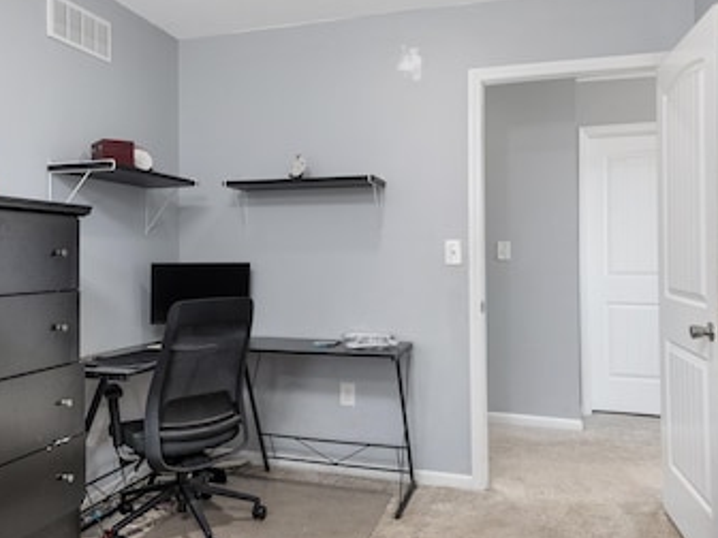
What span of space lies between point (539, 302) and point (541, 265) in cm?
25

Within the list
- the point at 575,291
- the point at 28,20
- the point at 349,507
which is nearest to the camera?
the point at 28,20

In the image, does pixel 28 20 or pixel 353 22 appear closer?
pixel 28 20

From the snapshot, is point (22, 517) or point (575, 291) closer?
point (22, 517)

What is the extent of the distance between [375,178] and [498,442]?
1.94 metres

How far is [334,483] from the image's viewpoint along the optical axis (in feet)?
11.2

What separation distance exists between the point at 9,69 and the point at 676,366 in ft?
9.70

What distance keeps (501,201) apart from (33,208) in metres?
3.39

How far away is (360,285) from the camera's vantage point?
11.6ft

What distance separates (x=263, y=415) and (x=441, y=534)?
125 cm

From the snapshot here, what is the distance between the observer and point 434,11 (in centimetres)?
339

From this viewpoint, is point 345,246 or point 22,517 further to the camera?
point 345,246

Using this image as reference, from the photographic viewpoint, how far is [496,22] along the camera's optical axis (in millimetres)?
3320

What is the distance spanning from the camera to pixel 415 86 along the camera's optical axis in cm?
342

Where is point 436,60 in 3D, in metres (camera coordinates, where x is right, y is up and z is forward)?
(0.39, 1.07, 3.39)

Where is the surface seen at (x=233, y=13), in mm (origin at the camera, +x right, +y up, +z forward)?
(-665, 1347, 3346)

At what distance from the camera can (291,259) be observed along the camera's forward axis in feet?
11.8

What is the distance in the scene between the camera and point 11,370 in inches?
74.4

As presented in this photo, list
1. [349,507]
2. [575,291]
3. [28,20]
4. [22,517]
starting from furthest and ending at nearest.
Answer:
[575,291] > [349,507] > [28,20] > [22,517]

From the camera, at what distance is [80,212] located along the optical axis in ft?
7.19

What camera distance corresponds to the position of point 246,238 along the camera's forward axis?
3.65m

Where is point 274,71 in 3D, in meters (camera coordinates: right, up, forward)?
(-0.48, 1.11, 3.60)

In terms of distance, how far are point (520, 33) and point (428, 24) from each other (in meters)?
0.46
